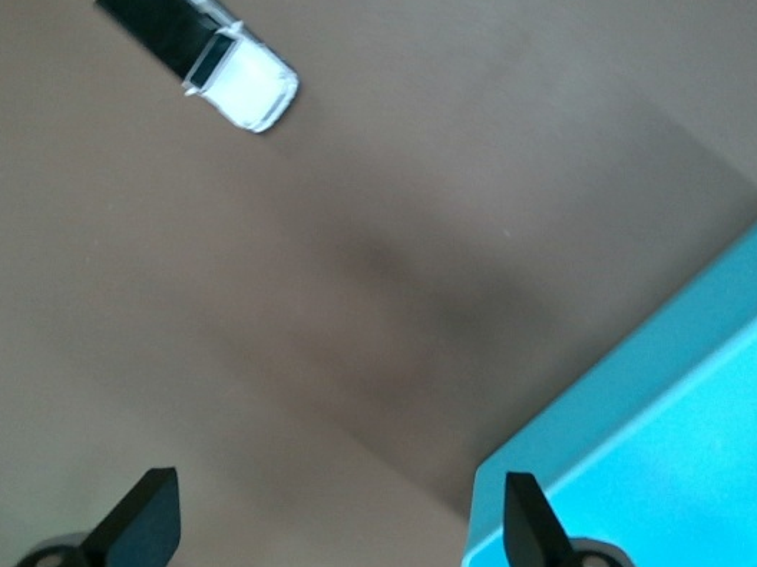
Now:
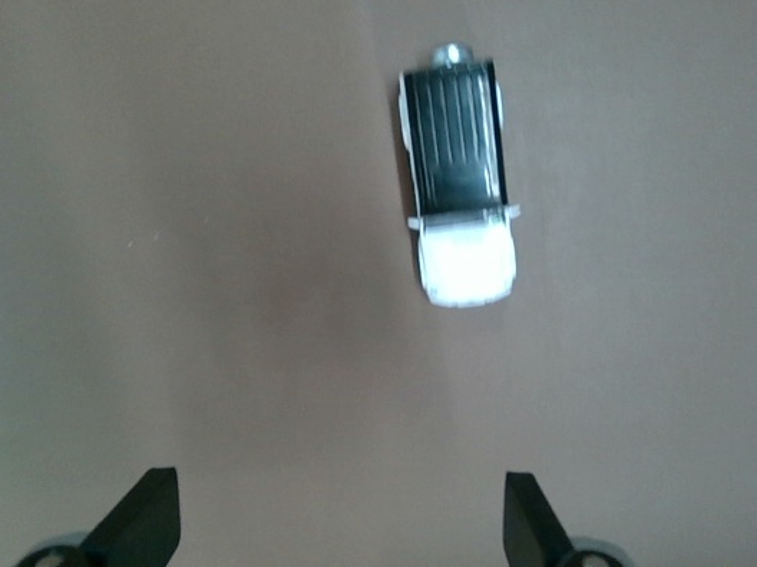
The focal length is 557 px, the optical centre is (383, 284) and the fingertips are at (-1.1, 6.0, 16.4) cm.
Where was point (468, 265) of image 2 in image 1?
[250, 87]
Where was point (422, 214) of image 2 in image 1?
[186, 76]
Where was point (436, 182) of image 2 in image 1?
[173, 48]
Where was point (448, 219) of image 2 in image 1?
[204, 69]
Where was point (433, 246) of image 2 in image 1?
[217, 95]
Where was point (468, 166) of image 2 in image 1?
[184, 24]
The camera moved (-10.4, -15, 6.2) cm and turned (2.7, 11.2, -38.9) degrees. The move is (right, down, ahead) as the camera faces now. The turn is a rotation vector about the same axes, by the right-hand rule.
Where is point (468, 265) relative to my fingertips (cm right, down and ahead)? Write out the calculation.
Match in image 1: (250, 87)
Lens distortion: small
With the camera's turn undone = (250, 87) rotated by (-2.7, -11.2, 38.9) degrees = (293, 31)
Disparity in y = 31 - 265 = -234 px
Pixels from centre = 31 - 284 = -253 px
Depth = (focal length * move down - pixels from centre * move ahead) / disparity = (557 * (-15) - (-253) * 6.2) / (-234) = (-8355 - (-1568.6)) / (-234) = -6786.4 / (-234) = 29.0 cm
Right of the camera = (x - centre x) * depth / focal length = (468 - 383) * 29.0 / 557 = 4.4 cm
Down from the camera = (y - centre y) * depth / focal length = (265 - 284) * 29.0 / 557 = -1.0 cm
Offset = (right, down, depth) - fingertips = (4.4, -1.0, 29.0) - (-1.1, 6.0, 16.4) = (5.5, -7.0, 12.6) cm
Is that point where the fingertips would close? no
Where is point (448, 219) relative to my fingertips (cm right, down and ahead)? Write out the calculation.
Match in image 1: (204, 69)
Lens distortion: small
With the camera's turn undone = (204, 69) rotated by (-2.7, -11.2, 38.9) degrees = (268, -16)
Disparity in y = -16 - 219 = -235 px
Pixels from centre = -16 - 284 = -300 px
Depth = (focal length * move down - pixels from centre * move ahead) / disparity = (557 * (-15) - (-300) * 6.2) / (-235) = (-8355 - (-1860)) / (-235) = -6495 / (-235) = 27.6 cm
Right of the camera = (x - centre x) * depth / focal length = (448 - 383) * 27.6 / 557 = 3.2 cm
Down from the camera = (y - centre y) * depth / focal length = (219 - 284) * 27.6 / 557 = -3.2 cm
Offset = (right, down, depth) - fingertips = (3.2, -3.2, 27.6) - (-1.1, 6.0, 16.4) = (4.3, -9.2, 11.2) cm
Is that point where the fingertips would close? no
